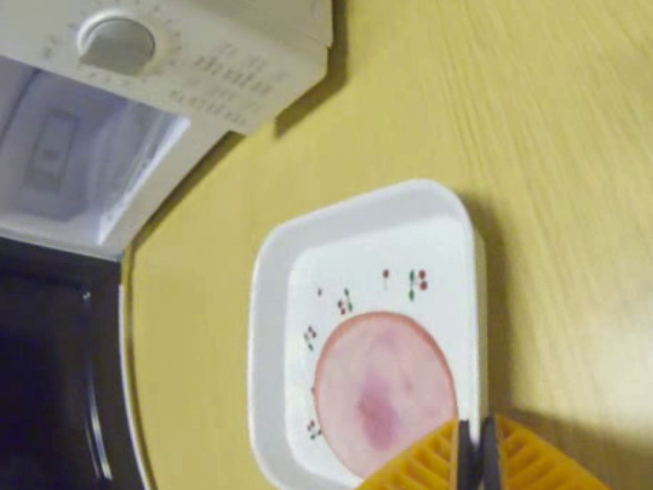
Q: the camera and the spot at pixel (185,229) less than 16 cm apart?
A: no
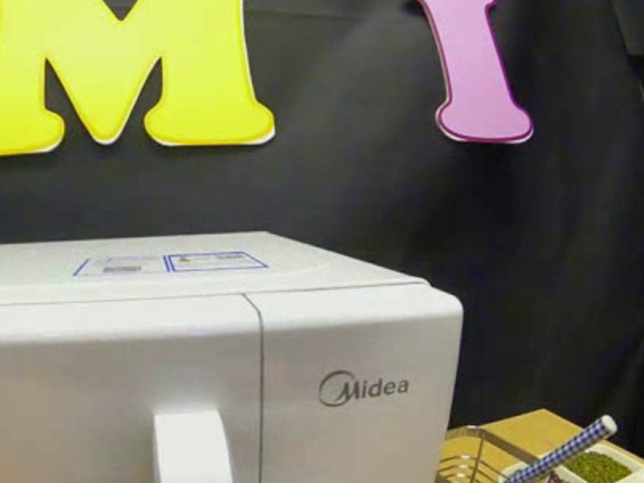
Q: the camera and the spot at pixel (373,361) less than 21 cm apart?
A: yes
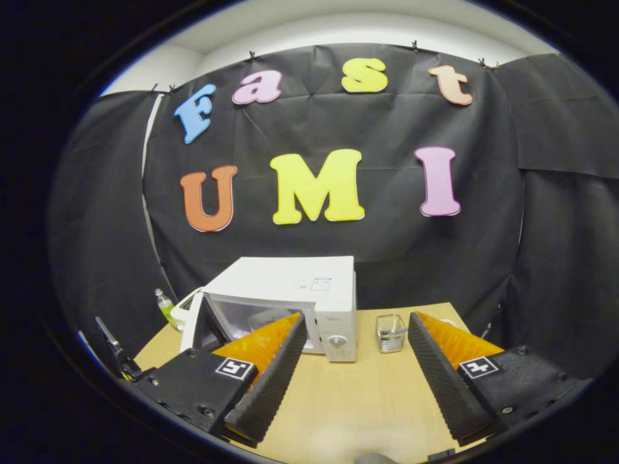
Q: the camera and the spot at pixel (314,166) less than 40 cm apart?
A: no
